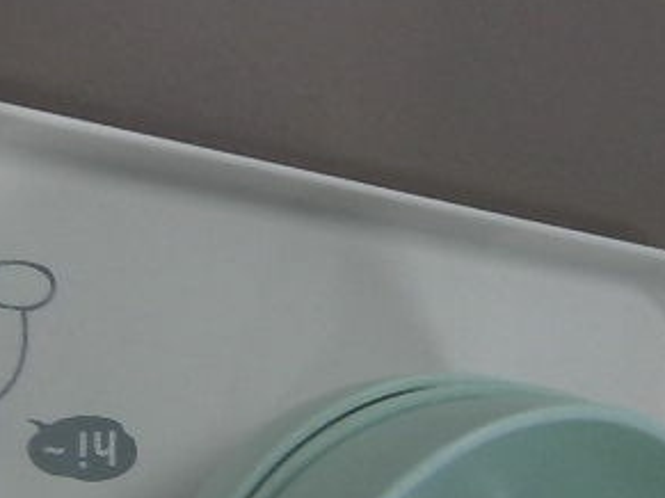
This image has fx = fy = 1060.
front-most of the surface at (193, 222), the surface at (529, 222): surface at (193, 222)
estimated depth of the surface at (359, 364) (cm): 30.4
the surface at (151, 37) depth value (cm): 27.3
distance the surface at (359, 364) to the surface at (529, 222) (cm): 6.7
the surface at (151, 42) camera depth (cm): 27.3
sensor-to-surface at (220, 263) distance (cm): 28.3
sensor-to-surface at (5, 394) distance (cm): 25.5
